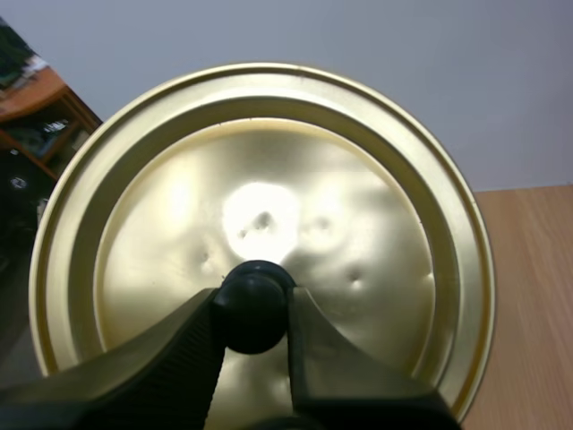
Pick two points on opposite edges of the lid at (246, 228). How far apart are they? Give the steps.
True size ≈ 18.7 cm
Edge pixels: (48, 206), (490, 255)
Apparent size = √((490 − 48)² + (255 − 206)²) = 445 px
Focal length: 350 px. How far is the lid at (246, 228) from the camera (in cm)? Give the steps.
Distance = focal length × true size ÷ apparent size = 350 × 18.7 ÷ 445 = 14.7 cm
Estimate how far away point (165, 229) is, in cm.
15.8
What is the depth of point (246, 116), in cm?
16.2
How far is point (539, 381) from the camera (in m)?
0.331
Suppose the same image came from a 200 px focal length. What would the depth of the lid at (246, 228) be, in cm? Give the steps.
Distance = focal length × true size ÷ apparent size = 200 × 18.7 ÷ 445 = 8.4 cm
